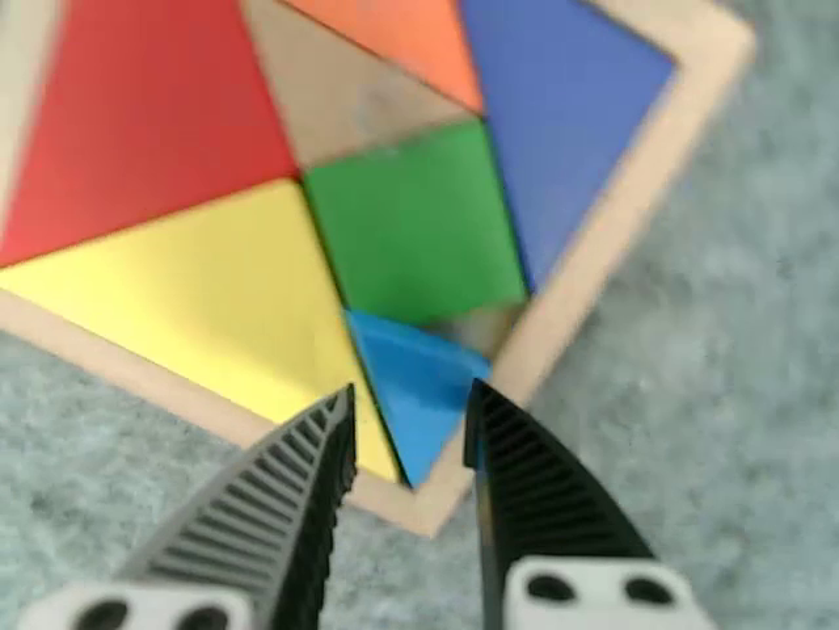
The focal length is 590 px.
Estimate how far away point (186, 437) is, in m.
0.14
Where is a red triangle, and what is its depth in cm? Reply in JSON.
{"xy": [144, 118], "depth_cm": 11.9}
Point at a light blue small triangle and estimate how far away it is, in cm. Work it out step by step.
Position in the image: (417, 382)
Edges: (378, 400), (486, 359)
Span in pixels = sqrt((486 - 378)^2 + (400 - 359)^2) = 116 px
Actual span: about 2.6 cm
Depth = focal length * actual span / span in pixels = 590 * 2.6 / 116 = 13.2 cm
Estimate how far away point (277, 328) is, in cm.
13.2
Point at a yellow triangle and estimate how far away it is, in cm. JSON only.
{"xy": [211, 295], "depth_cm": 13.0}
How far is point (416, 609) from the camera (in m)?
0.16
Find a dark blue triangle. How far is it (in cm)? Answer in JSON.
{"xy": [565, 118], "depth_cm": 11.7}
